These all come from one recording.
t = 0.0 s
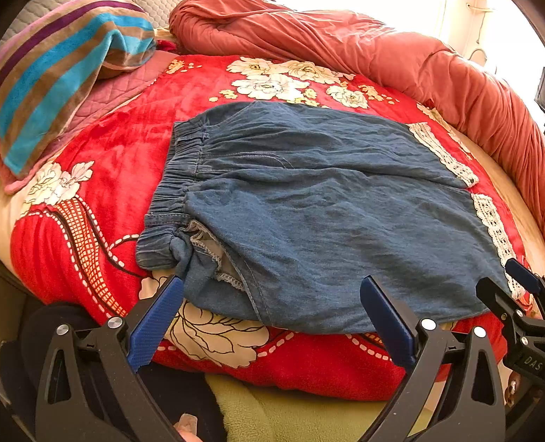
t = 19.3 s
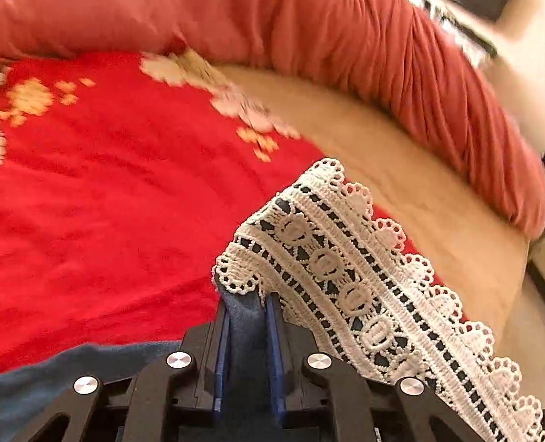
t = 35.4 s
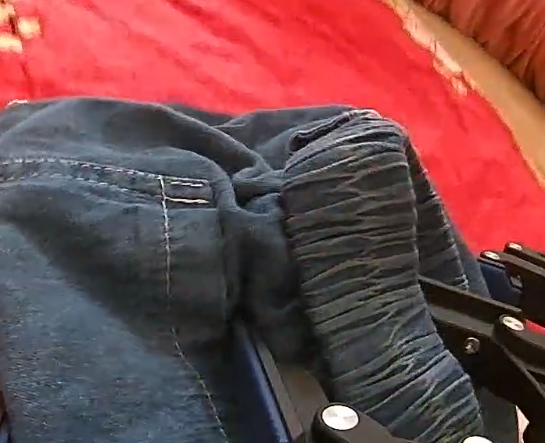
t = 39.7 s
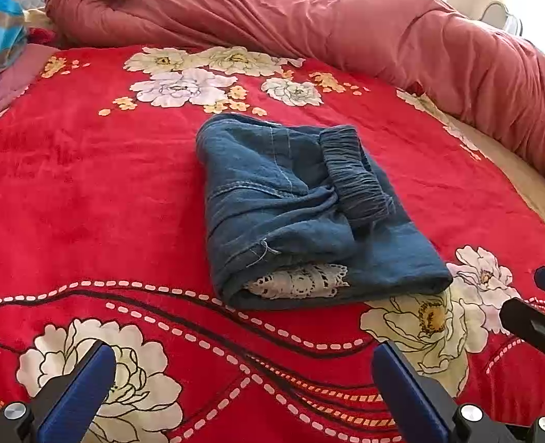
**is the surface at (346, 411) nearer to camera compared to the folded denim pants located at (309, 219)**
Yes

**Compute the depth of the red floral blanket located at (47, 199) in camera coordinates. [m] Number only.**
0.233

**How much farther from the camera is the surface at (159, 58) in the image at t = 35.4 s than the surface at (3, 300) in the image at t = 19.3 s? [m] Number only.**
0.124

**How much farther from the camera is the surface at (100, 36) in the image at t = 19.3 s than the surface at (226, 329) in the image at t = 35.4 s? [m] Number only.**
0.232

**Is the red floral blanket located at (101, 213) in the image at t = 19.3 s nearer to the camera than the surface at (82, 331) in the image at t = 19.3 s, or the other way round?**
surface at (82, 331) in the image at t = 19.3 s

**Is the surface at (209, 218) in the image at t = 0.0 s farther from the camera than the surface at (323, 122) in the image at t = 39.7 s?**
No

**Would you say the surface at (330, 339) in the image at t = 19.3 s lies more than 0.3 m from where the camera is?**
No

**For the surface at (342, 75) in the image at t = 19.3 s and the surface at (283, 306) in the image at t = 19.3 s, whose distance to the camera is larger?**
surface at (342, 75) in the image at t = 19.3 s

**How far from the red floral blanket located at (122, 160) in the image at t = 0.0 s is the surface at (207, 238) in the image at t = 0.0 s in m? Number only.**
0.190

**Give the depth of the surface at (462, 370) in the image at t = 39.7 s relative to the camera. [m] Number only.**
0.185

